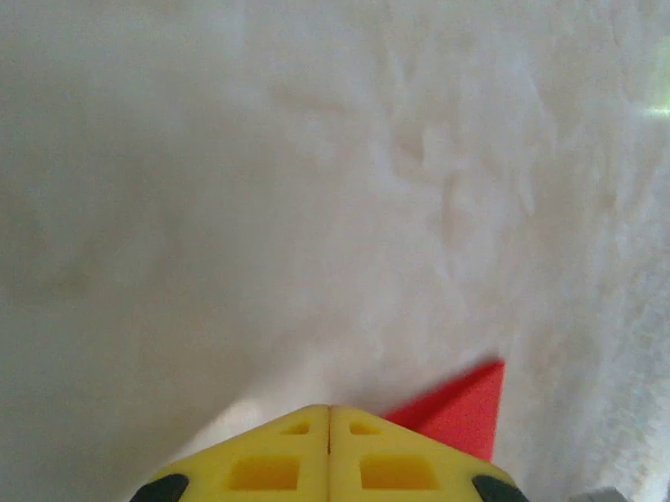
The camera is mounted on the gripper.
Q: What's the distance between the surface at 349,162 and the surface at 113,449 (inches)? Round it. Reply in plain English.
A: Straight-line distance, the surface at 349,162 to the surface at 113,449: 3 in.
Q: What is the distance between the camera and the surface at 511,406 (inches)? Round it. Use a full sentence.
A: The camera is separated from the surface at 511,406 by 8 in.
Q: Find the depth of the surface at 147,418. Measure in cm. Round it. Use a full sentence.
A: The camera is separated from the surface at 147,418 by 8 cm.
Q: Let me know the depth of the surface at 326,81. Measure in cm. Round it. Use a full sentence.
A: Looking through the camera, the surface at 326,81 is about 10 cm away.
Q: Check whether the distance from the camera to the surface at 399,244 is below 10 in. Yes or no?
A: Yes
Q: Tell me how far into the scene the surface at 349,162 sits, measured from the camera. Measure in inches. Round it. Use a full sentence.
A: The distance between the lens and the surface at 349,162 is 4 in.
